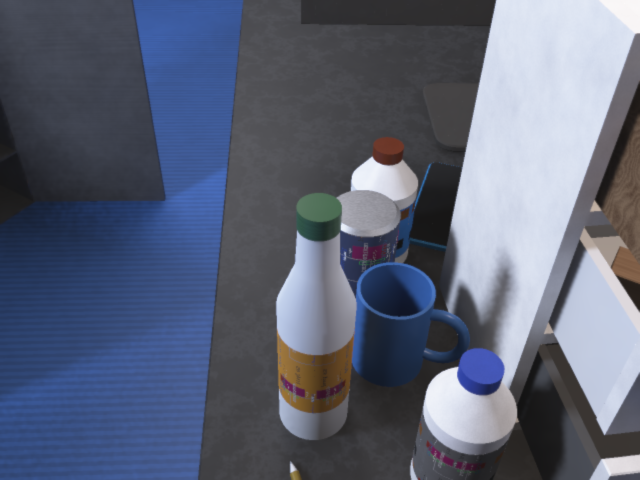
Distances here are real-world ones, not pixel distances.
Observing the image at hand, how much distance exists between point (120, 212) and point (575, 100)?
4.959 feet

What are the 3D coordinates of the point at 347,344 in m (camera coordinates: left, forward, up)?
(-0.021, 0.507, -0.079)

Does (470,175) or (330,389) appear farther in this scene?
(470,175)

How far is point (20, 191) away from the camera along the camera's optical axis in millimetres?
1781

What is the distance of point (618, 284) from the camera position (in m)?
0.42

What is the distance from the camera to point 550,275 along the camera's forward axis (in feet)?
1.49

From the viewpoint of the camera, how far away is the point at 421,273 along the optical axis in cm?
59.4

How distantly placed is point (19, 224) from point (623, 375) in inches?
63.66

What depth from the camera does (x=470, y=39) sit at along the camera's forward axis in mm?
1152

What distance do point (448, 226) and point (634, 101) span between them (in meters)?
0.40

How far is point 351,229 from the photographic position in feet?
1.95

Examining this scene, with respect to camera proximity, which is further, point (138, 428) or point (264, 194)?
point (138, 428)

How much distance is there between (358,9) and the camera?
0.85 metres

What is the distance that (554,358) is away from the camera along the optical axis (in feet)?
2.05

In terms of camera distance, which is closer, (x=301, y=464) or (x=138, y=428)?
(x=301, y=464)

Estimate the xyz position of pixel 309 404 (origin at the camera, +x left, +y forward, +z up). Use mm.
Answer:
(8, 539, -131)

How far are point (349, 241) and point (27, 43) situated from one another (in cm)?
119.1

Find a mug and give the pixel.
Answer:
(393,338)
